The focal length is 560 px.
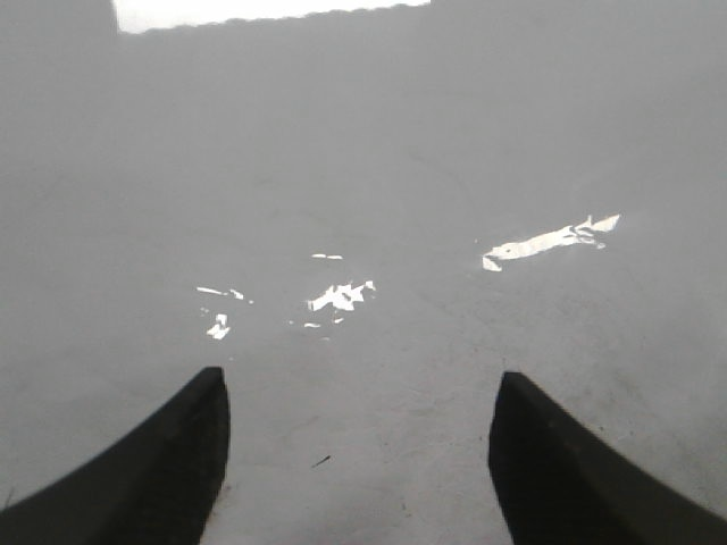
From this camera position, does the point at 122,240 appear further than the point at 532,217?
No

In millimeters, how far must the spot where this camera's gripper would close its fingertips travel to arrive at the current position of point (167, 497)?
47

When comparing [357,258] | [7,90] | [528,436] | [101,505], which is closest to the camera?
[101,505]

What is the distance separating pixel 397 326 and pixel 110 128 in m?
0.109

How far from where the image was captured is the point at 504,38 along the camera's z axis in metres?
0.207

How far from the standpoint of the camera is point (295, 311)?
18.3cm

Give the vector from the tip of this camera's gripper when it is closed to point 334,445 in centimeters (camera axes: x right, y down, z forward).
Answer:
(-0.9, 3.1, 6.7)

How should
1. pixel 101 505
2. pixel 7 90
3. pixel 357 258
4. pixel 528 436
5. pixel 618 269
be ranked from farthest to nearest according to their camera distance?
pixel 618 269 > pixel 357 258 > pixel 7 90 > pixel 528 436 > pixel 101 505

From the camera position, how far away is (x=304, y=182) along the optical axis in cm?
18.5

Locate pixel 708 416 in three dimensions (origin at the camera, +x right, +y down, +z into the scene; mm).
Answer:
(137, 66, 226)

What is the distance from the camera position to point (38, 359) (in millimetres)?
157

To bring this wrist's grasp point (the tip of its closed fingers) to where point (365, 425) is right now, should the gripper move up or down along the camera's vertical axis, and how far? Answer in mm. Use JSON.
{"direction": "down", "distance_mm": 26}

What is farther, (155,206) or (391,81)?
(391,81)

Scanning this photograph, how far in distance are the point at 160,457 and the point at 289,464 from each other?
0.107 m

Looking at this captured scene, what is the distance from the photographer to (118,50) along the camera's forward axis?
0.535ft

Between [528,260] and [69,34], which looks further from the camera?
[528,260]

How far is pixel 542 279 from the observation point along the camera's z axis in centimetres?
21.0

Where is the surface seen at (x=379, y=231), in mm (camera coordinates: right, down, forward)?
(5, -7, 194)

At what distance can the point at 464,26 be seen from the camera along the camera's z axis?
0.664ft

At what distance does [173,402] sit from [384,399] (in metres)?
0.108

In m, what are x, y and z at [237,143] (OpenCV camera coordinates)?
(-0.040, -0.034, 0.177)

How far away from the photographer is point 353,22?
189mm

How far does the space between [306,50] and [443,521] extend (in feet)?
0.533

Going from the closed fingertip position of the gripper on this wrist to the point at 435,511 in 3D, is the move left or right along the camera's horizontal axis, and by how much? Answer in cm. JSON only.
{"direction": "right", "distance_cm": 2.4}

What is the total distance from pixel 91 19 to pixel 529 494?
16.3cm

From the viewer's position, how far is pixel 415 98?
197 millimetres

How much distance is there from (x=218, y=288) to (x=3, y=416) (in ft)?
0.215
